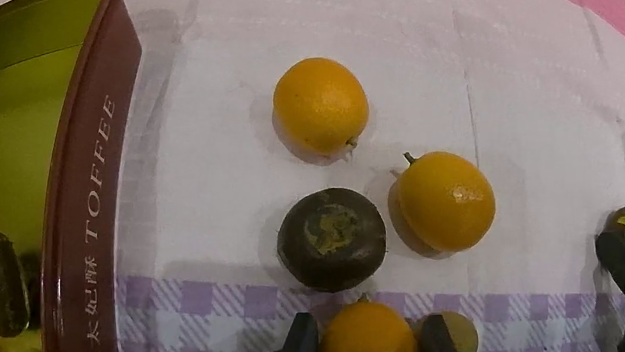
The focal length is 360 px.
Operator: Hey, can you tell me if the dark round fruit near column 331, row 239 is narrower than 6 cm? (Y/N)
Robot: Y.
Operator: To sit in the horizontal centre of the image, should the toffee tin near column 88, row 220 move right or left?
Robot: Right.
Operator: Relative position in the image: is the toffee tin near column 88, row 220 right or left of the dark round fruit near column 331, row 239?
Robot: Left.
